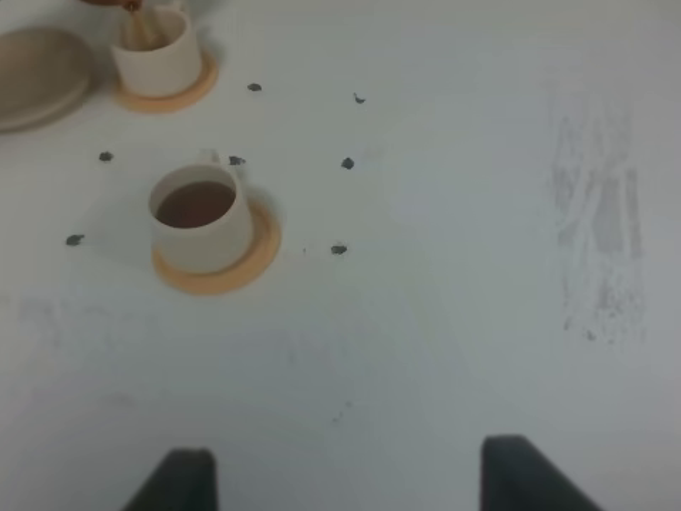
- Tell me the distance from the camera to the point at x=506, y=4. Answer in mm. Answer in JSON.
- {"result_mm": 620}
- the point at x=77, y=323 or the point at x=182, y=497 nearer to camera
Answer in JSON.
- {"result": "point at x=182, y=497"}
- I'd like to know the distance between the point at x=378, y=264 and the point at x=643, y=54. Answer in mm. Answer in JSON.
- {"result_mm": 240}
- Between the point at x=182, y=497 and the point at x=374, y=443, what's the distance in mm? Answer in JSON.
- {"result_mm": 308}
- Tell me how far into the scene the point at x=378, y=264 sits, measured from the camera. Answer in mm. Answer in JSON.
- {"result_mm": 472}
